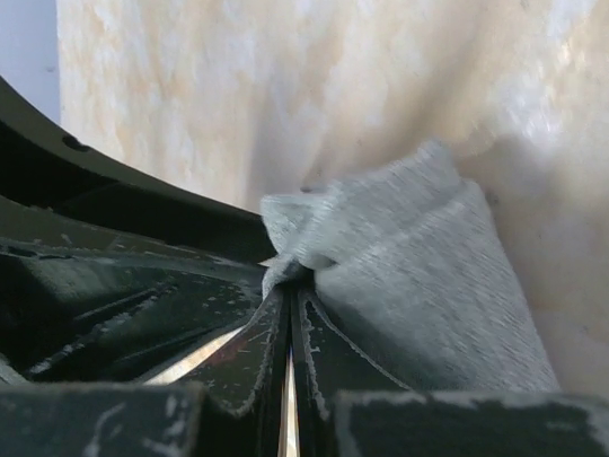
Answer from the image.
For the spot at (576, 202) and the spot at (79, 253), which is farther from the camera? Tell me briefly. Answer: The spot at (79, 253) is the more distant one.
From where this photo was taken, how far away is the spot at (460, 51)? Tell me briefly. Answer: Roughly 11.0 cm from the viewpoint.
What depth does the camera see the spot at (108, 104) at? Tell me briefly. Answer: The spot at (108, 104) sits about 34.7 cm away.
